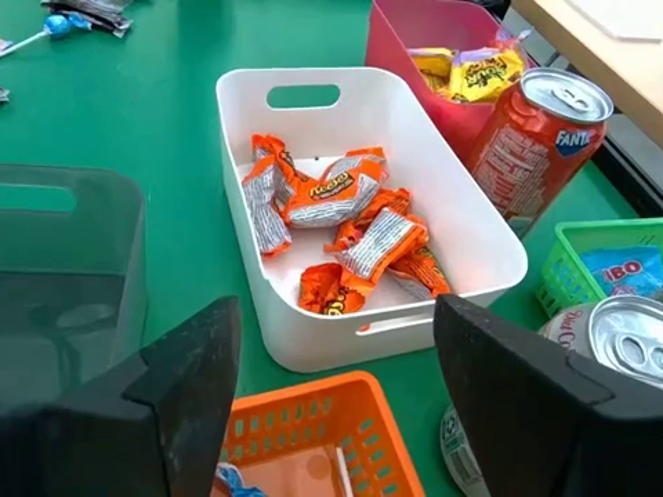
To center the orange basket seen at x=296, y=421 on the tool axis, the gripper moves 1 cm to the left and 9 cm down.
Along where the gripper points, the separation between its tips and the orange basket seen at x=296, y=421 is 7 cm.
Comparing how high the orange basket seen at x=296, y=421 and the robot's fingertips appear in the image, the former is lower.
